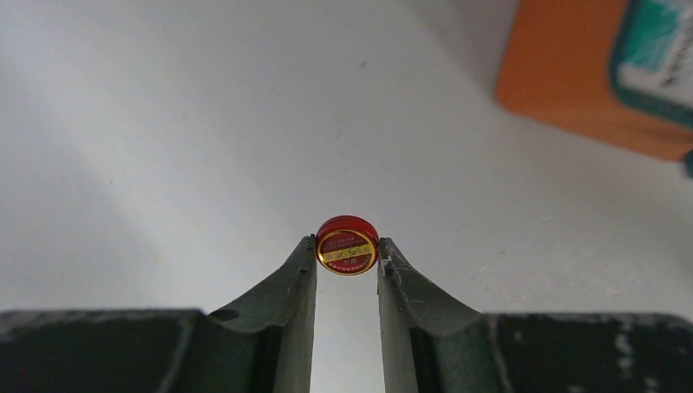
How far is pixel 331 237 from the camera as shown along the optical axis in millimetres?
142

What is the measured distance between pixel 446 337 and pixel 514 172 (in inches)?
12.82

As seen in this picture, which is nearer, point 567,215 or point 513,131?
point 513,131

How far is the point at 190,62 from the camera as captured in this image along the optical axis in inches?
10.88

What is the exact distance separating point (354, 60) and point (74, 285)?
284 mm

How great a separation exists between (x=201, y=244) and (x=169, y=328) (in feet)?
0.943

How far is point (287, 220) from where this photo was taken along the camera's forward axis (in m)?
0.308

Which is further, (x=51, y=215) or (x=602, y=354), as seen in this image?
(x=51, y=215)

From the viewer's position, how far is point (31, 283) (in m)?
0.285

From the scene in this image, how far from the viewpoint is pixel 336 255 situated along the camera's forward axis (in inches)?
5.66

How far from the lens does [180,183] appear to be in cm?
29.0

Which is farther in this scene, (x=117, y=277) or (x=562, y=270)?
(x=562, y=270)

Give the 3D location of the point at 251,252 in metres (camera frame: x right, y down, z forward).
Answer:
(-0.079, 0.046, 0.308)

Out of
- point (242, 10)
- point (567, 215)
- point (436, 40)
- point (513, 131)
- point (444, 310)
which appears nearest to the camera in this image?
point (444, 310)

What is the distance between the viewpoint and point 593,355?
0.100 feet

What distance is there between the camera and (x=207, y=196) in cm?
29.5

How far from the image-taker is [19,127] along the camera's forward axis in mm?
267

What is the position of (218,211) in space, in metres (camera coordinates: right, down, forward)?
(-0.103, 0.012, 0.298)

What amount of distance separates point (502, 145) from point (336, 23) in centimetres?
17.7

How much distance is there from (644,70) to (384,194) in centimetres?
19.1

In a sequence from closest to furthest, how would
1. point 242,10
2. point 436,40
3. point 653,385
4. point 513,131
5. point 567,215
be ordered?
point 653,385, point 242,10, point 436,40, point 513,131, point 567,215

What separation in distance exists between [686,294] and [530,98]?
1.043ft

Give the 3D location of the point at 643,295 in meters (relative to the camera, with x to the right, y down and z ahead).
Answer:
(0.317, 0.106, 0.382)
